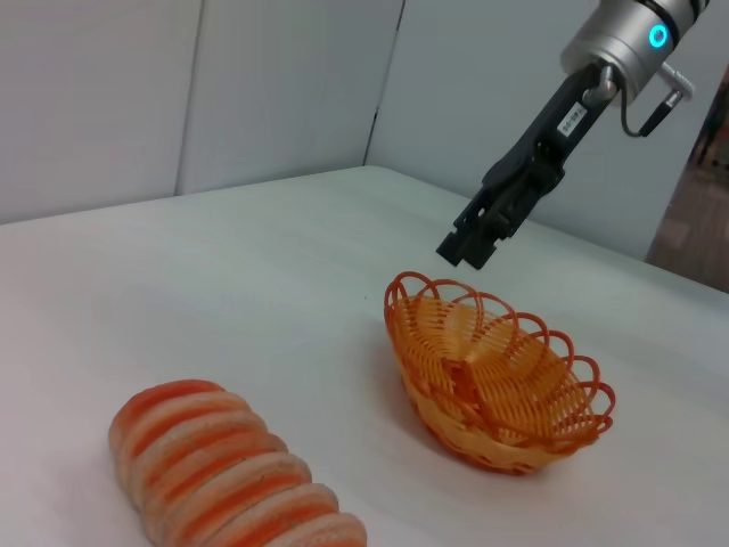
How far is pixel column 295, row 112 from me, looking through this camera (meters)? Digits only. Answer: 0.717
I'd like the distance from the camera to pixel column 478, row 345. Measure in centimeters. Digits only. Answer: 42.6
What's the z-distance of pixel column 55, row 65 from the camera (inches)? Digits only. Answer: 17.9
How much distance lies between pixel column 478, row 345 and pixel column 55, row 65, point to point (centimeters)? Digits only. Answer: 32.6
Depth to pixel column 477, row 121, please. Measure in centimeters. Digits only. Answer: 83.5
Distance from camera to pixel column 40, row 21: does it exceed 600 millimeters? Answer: no
